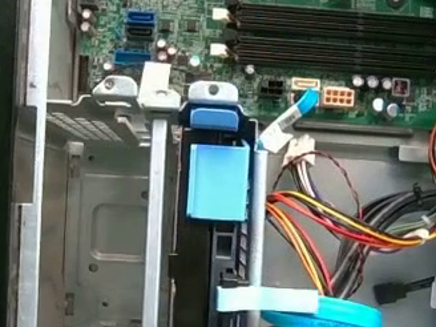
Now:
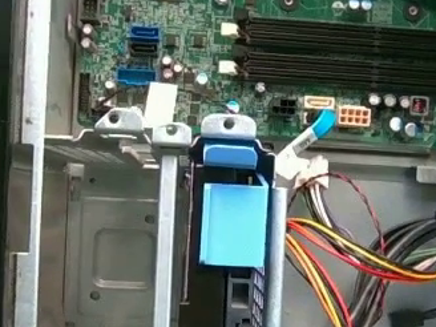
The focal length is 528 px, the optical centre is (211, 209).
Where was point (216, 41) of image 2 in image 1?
[208, 26]
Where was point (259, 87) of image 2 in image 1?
[249, 69]
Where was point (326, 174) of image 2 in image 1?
[312, 152]
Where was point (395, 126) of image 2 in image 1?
[378, 107]
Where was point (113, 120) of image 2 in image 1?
[109, 86]
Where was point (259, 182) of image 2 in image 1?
[242, 144]
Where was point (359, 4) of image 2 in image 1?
out of view
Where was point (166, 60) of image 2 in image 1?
[161, 43]
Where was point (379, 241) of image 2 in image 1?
[358, 209]
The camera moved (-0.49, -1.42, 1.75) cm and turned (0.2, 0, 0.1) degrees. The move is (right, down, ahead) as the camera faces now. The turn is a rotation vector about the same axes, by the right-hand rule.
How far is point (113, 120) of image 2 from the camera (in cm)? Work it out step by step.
In image 1: (109, 86)
Lens distortion: small
Corrected for the turn = (109, 86) rotated by (-0.2, 0, -0.1) degrees = (109, 88)
Disparity in y = 88 - 120 = -32 px
Pixels from centre = 88 - 209 = -121 px
Depth = (focal length × move down - pixels from centre × move ahead) / disparity = (528 × (-1.42) - (-121) × 1.75) / (-32) = (-749.76 - (-211.75)) / (-32) = -538.01 / (-32) = 16.8 cm
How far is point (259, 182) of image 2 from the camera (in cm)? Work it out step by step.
In image 1: (242, 144)
Lens distortion: small
Corrected for the turn = (242, 144) rotated by (-0.2, 0, -0.1) degrees = (242, 146)
Disparity in y = 146 - 182 = -36 px
Pixels from centre = 146 - 209 = -63 px
Depth = (focal length × move down - pixels from centre × move ahead) / disparity = (528 × (-1.42) - (-63) × 1.75) / (-36) = (-749.76 - (-110.25)) / (-36) = -639.51 / (-36) = 17.8 cm
